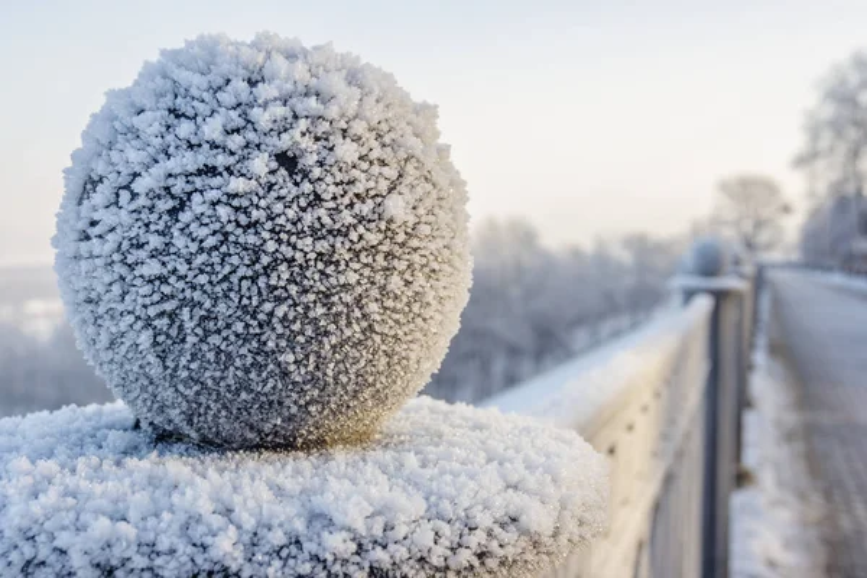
1. how far away is the surface at (380,389) from the camera in this shot
[cm] Digits only.
42.2
2. Work out how far the surface at (325,296) is from the camera's viewpoint. [cm] Digits only.
41.9
3. The frost-covered sphere at (262,244) is how far from the camera, in cm? Digits only.
41.8
4. camera to the surface at (295,159) distance pls
[cm] Digits only.
41.9
